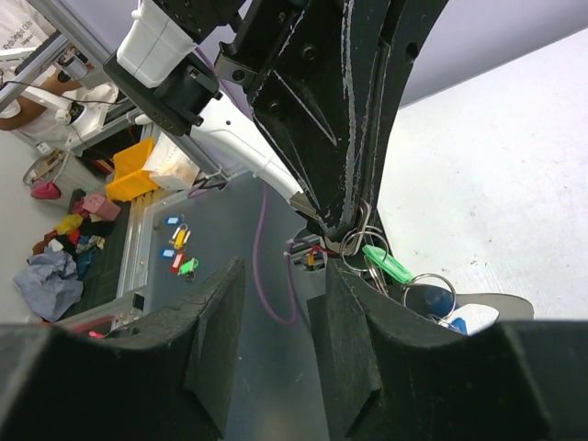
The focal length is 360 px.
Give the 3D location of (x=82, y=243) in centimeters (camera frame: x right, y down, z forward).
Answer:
(-133.1, 15.1, 227.6)

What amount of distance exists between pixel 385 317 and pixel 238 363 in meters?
0.59

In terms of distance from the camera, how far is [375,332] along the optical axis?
0.07m

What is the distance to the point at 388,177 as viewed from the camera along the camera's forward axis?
67.2 centimetres

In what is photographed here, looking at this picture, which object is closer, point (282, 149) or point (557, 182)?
point (282, 149)

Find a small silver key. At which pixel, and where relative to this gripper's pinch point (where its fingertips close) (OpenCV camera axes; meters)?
(308, 206), offset (0.010, -0.025, 0.015)

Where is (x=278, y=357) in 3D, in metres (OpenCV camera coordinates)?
(-0.022, 0.226, 0.590)

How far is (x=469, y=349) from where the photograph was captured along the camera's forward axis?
40 mm

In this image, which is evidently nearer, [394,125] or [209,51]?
[209,51]

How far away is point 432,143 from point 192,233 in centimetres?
53.9

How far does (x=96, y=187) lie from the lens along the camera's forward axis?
2544mm

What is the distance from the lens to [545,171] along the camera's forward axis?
0.55 meters

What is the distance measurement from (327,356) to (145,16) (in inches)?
19.41

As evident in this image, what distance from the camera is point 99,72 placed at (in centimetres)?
78.7

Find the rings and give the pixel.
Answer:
[353, 241]

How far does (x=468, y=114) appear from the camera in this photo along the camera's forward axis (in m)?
0.66

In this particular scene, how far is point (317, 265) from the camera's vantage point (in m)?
0.64

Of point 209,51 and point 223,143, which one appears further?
point 209,51

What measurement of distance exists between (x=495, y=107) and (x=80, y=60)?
855 millimetres
